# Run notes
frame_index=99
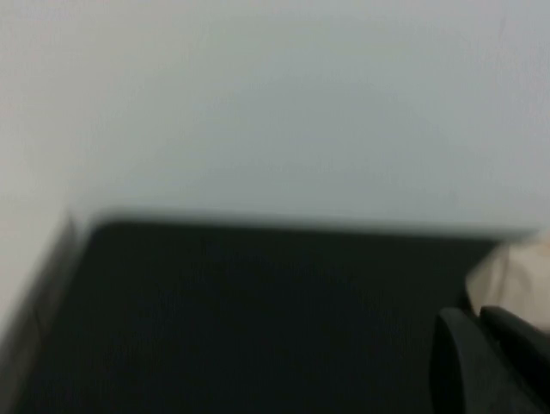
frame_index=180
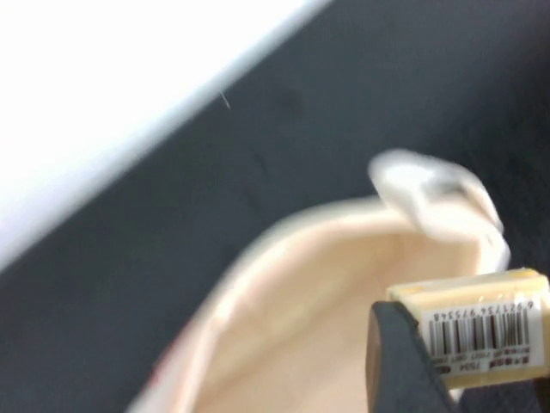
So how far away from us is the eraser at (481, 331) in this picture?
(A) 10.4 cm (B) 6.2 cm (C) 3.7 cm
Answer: A
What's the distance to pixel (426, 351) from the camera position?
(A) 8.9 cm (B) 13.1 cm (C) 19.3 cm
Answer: A
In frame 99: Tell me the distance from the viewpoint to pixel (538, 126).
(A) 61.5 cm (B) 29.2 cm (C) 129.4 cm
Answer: A
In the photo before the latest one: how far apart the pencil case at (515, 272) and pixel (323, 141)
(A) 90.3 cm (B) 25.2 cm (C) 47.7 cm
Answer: B
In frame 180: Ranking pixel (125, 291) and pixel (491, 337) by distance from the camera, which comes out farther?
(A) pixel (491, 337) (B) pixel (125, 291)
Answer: B
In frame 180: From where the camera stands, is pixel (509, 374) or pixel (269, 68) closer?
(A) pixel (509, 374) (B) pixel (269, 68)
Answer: A
